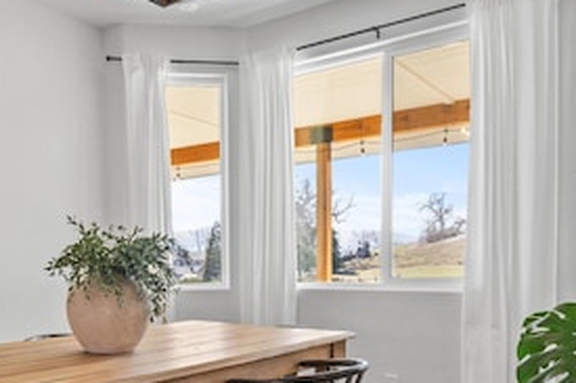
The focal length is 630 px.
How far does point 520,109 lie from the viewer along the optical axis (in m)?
3.59

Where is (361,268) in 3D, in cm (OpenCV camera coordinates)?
(45, 52, 421)

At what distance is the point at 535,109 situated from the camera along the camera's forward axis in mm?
3572

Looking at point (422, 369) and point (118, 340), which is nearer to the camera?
point (118, 340)

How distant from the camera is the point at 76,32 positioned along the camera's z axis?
434cm

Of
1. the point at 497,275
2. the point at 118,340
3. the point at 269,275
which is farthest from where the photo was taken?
the point at 269,275

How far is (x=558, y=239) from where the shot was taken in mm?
3493

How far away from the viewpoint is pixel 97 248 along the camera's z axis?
2.09 meters

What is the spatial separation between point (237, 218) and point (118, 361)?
260 cm

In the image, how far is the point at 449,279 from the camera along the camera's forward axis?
3.92 meters

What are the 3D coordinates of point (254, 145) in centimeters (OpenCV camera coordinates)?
(-25, -30, 437)

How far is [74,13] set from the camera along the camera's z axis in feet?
14.0

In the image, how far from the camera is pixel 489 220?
362 cm

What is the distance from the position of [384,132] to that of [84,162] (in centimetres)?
202

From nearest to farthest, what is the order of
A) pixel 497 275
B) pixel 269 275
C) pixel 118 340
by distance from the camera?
pixel 118 340, pixel 497 275, pixel 269 275

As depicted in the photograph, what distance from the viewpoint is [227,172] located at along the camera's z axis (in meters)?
4.58

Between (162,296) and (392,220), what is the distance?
7.15 feet

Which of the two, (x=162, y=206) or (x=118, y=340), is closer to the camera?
(x=118, y=340)

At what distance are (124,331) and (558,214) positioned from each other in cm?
239

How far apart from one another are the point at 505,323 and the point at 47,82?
314 cm

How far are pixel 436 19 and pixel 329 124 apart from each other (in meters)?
0.89

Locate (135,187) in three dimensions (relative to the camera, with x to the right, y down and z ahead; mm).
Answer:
(-1080, -28, 4300)

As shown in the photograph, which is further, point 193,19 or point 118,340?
point 193,19
